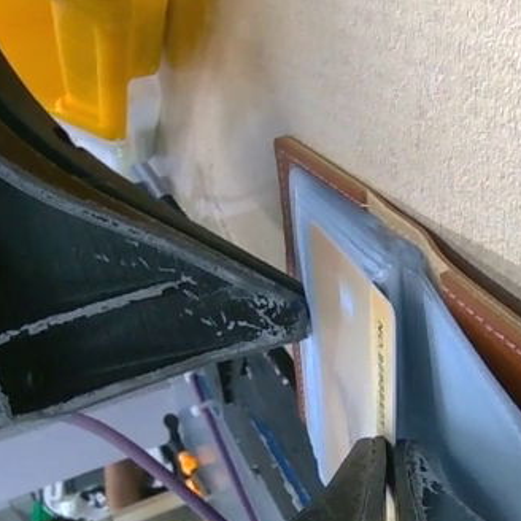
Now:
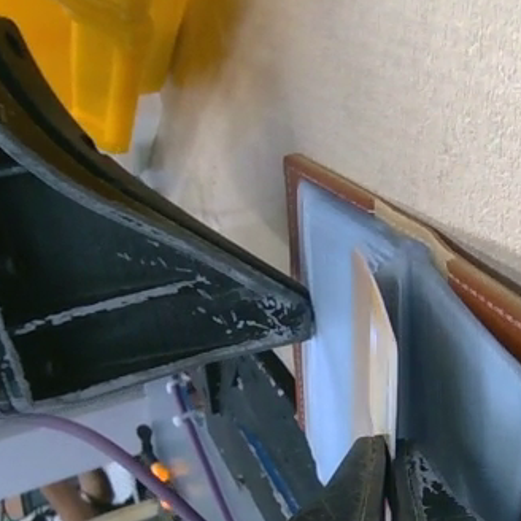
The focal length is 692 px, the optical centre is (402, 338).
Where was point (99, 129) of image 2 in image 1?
[91, 115]
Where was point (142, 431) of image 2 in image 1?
[169, 419]
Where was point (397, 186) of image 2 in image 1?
[377, 158]
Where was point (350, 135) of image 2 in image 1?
[329, 105]
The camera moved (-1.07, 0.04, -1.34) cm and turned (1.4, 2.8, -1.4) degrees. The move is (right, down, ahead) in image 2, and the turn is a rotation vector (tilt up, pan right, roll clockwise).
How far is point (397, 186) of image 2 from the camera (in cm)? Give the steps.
Match in image 1: (377, 158)
Lens distortion: small
With the camera's turn undone = (377, 158) rotated by (-1.4, -2.8, 1.4) degrees = (347, 175)
Shift in x = 347 - 397 = -50 px
Pixels from centre = 347 - 402 = -55 px
Depth = (focal length * move right - pixels from centre * move ahead) / shift = (692 * (-1.07) - (-55) * (-1.34)) / (-50) = (-740.44 - 73.7) / (-50) = -814.14 / (-50) = 16.3 cm
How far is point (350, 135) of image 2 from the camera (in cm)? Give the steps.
Match in image 1: (329, 105)
Lens distortion: small
With the camera's turn undone = (329, 105) rotated by (-1.4, -2.8, 1.4) degrees = (301, 120)
Shift in x = 301 - 350 = -49 px
Pixels from centre = 301 - 402 = -101 px
Depth = (focal length * move right - pixels from centre * move ahead) / shift = (692 * (-1.07) - (-101) * (-1.34)) / (-49) = (-740.44 - 135.34) / (-49) = -875.78 / (-49) = 17.9 cm
